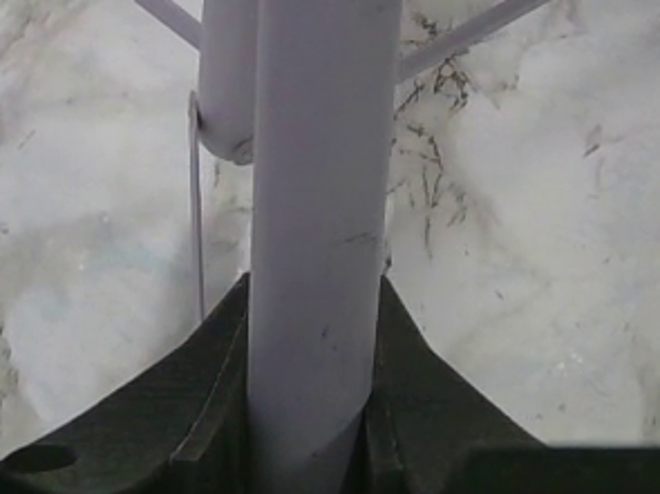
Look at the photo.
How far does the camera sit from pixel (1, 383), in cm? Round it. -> 24 centimeters.
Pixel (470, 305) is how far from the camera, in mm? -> 273 millimeters.
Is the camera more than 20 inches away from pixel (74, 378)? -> No.
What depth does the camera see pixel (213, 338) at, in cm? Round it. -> 11 centimeters.
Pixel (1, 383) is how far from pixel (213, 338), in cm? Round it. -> 15 centimeters.
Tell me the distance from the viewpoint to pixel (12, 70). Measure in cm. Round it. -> 27 centimeters.
